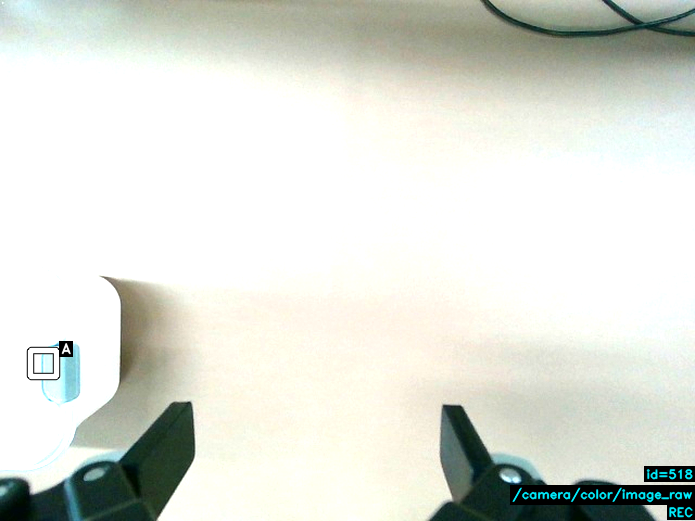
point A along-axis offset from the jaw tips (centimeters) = 28.4
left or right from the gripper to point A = left
